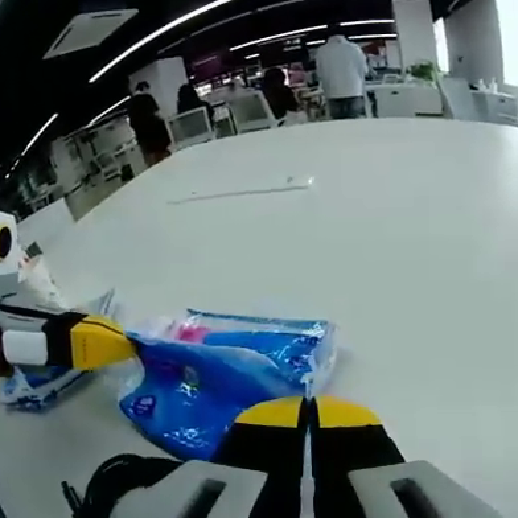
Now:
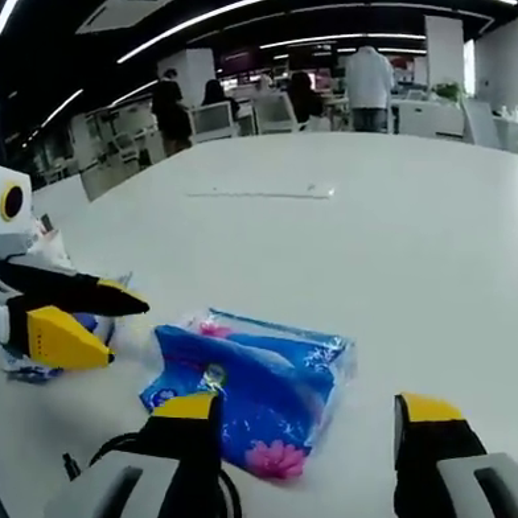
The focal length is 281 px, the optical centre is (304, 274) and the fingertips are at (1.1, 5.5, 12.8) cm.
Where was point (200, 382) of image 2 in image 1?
[178, 386]
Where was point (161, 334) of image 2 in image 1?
[140, 344]
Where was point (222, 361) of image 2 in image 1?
[194, 364]
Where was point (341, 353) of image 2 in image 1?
[321, 339]
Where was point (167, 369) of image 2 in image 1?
[147, 376]
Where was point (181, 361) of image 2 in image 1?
[162, 366]
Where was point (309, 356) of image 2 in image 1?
[285, 347]
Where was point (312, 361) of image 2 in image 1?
[287, 352]
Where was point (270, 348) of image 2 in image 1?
[243, 344]
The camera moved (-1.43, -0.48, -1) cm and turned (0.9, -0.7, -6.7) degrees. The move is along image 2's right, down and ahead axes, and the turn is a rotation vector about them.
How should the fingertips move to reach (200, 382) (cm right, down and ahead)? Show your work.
Match in image 1: (178, 386)
Lens distortion: too large to triangulate
Depth ≈ 17.1 cm
Right of the camera ≈ -7.1 cm
Down from the camera ≈ 7.4 cm
From the fingertips = (right, down, depth) - fingertips = (-7.1, 7.4, 17.1) - (1.1, 5.5, 12.8) = (-8.2, 1.9, 4.3) cm
If I closed now, would that point be between the fingertips? no
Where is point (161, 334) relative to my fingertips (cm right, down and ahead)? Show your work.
Match in image 1: (140, 344)
Lens distortion: too large to triangulate
Depth ≈ 16.9 cm
Right of the camera ≈ -9.6 cm
Down from the camera ≈ 4.1 cm
From the fingertips = (right, down, depth) - fingertips = (-9.6, 4.1, 16.9) - (1.1, 5.5, 12.8) = (-10.7, -1.4, 4.1) cm
If I closed now, would that point be between the fingertips? no
